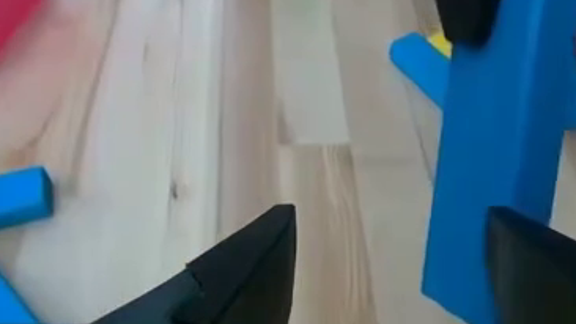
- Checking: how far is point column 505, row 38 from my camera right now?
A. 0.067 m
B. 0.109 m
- B. 0.109 m
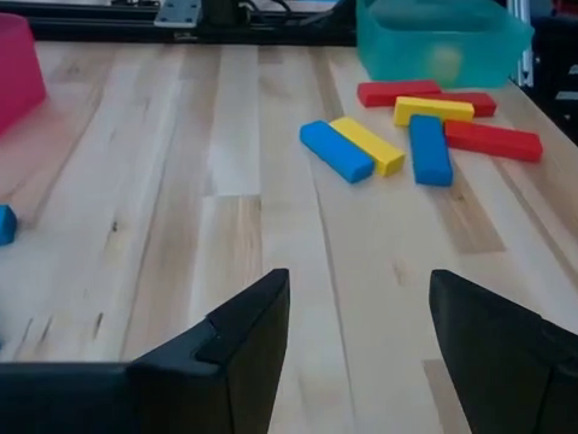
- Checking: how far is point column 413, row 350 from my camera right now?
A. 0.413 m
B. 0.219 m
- B. 0.219 m
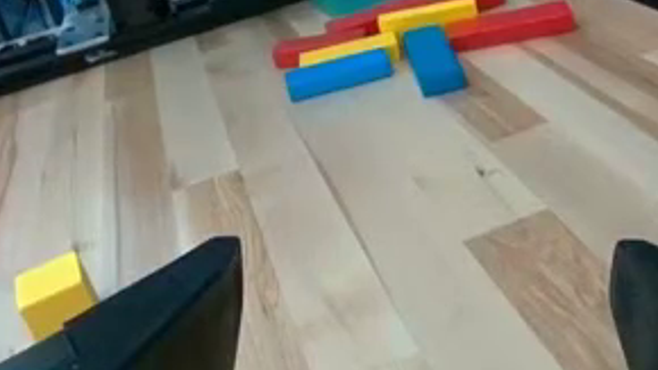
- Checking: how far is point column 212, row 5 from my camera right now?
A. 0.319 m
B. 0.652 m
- B. 0.652 m
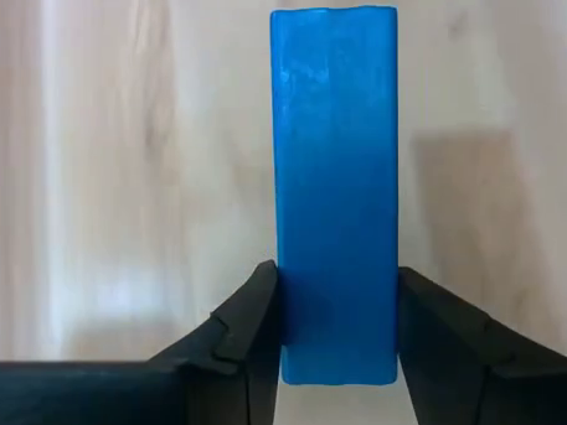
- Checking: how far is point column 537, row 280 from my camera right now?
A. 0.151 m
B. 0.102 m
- A. 0.151 m
